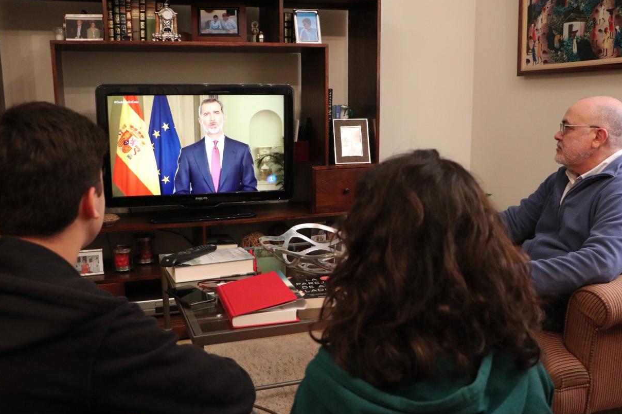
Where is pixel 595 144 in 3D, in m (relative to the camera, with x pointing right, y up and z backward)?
(1.01, 0.22, -2.10)

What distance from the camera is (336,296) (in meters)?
0.90

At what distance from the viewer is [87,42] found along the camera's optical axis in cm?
270

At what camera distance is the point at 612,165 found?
80.9 inches

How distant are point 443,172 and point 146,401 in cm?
55

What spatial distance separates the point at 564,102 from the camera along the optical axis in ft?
9.99

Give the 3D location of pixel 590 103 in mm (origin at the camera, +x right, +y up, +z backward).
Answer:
(1016, 376, -2135)

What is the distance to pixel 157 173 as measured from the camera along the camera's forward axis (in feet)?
9.76

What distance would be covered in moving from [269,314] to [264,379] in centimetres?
96

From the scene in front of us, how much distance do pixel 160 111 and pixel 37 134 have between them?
2.08 meters

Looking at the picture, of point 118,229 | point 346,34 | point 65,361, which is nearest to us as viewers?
point 65,361

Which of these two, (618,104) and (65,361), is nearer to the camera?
(65,361)

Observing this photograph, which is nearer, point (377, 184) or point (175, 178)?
point (377, 184)

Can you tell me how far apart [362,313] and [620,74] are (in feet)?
8.01

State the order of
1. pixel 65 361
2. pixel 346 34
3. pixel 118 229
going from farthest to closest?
pixel 346 34 → pixel 118 229 → pixel 65 361

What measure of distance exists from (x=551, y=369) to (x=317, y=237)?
1.01m

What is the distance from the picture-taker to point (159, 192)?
300 centimetres

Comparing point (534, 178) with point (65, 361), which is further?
point (534, 178)

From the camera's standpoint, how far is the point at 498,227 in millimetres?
858

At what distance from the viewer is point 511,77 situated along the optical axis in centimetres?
341

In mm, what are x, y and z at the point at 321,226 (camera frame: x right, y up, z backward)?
(37, -67, -2034)

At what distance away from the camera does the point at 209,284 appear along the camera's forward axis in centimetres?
184

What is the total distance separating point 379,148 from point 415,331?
2781 mm
